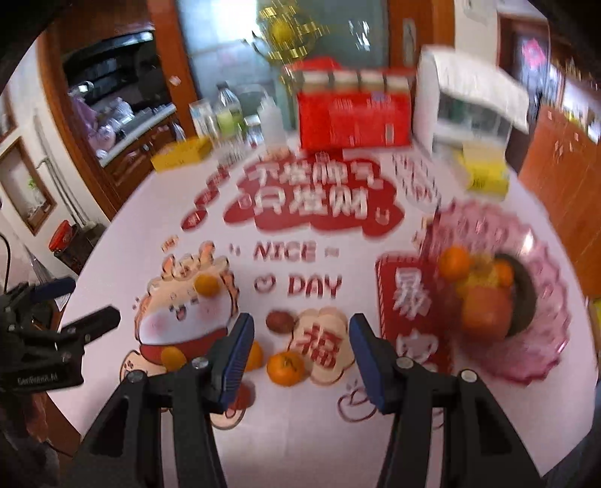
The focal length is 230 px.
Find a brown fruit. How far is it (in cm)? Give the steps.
Position in the image: (279, 322)
Edges: (265, 321), (295, 323)
Size in pixels = √((295 - 265)² + (323 - 321)²) = 30 px
Real size ≈ 3.4 cm
Depth = focal length × real size / size in pixels = 230 × 3.4 / 30 = 26.1 cm
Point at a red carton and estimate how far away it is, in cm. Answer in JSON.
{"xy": [353, 120], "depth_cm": 43.8}
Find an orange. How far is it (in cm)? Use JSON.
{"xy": [286, 368], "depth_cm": 20.2}
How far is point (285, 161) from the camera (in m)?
0.495
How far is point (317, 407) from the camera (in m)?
0.203
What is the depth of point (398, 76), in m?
0.376
